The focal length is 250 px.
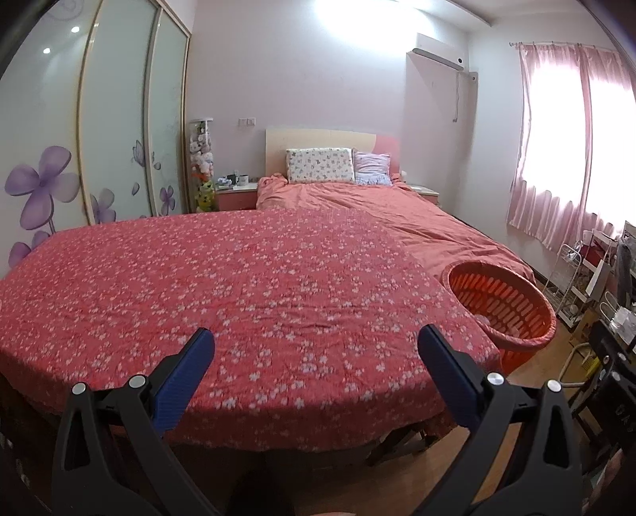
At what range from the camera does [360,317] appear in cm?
33.5

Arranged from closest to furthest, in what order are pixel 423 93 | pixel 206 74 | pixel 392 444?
pixel 392 444 < pixel 206 74 < pixel 423 93

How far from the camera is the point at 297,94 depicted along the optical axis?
2150 millimetres

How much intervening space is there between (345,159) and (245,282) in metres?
2.265

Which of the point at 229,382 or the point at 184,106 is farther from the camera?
the point at 184,106

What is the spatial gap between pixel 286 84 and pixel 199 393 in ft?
8.928

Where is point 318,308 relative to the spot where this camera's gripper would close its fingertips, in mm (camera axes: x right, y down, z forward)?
(3, 35, 214)

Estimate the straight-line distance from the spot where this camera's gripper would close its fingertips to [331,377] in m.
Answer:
0.145

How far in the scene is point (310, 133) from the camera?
2.310m

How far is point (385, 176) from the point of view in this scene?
243.9cm

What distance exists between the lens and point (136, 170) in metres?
1.286

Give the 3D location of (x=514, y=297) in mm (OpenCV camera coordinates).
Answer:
(484, 93, 452)

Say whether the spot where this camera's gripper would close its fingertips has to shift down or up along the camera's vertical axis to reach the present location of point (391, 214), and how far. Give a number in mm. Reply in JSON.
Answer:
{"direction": "up", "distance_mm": 353}

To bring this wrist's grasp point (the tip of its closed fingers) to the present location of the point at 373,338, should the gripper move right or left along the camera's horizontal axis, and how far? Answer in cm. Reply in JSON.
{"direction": "right", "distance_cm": 7.4}

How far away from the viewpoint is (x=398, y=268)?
0.461 m

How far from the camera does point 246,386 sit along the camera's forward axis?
219mm

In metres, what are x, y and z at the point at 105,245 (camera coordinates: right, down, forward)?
(-0.535, -0.034, 0.450)

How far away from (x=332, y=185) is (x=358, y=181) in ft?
1.123

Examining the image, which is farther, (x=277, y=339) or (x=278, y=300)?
(x=278, y=300)

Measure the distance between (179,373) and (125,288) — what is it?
369 millimetres

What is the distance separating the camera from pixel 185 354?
0.083 m

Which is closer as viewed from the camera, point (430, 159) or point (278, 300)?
point (278, 300)

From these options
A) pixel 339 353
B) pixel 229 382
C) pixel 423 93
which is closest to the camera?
pixel 229 382

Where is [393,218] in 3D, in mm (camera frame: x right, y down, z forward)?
(505, -270, 1554)

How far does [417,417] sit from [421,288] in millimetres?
228

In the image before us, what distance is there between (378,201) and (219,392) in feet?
6.218

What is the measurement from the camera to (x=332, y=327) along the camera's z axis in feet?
1.029
